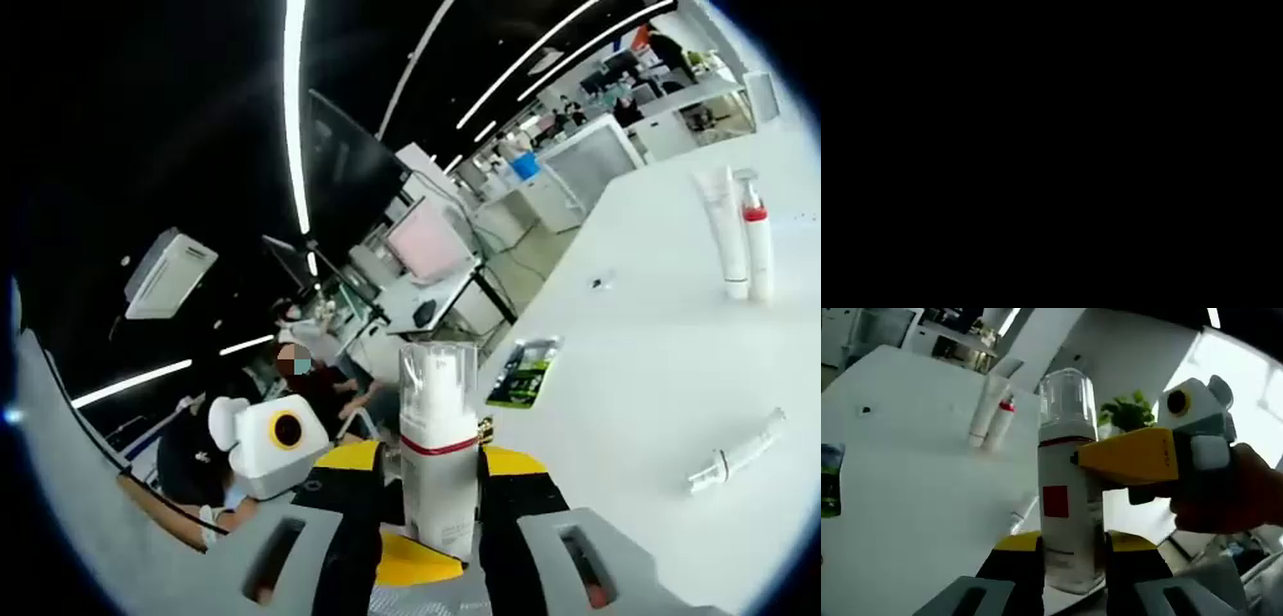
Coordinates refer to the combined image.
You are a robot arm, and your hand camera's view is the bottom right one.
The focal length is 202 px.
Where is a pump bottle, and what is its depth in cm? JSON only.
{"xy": [1066, 498], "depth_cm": 8.6}
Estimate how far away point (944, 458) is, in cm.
34.9
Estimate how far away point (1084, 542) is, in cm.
8.3
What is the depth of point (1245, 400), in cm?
174.1
